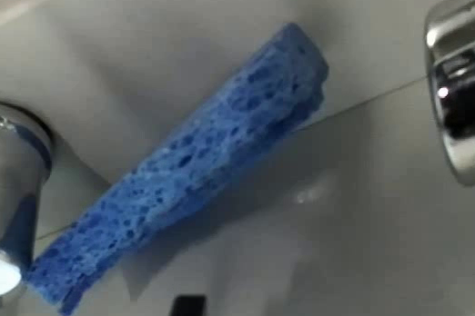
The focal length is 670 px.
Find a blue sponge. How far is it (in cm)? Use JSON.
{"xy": [267, 99], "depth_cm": 17.6}
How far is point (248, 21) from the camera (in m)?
0.223
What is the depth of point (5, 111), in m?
0.232
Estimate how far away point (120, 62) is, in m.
0.228
